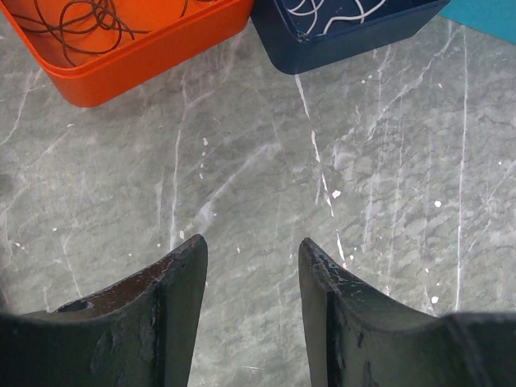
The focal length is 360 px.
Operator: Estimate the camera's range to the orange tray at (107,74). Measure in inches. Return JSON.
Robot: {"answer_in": 10.3}
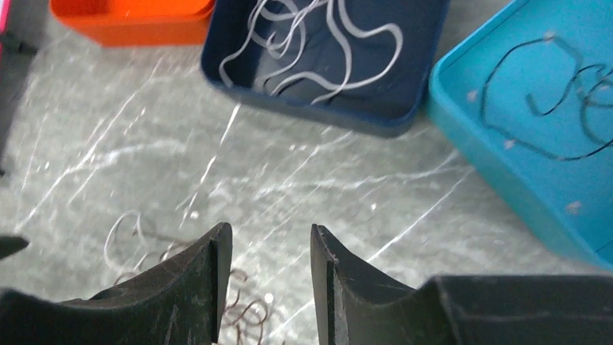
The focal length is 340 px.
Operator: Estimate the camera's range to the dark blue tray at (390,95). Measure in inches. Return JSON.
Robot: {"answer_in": 12.0}
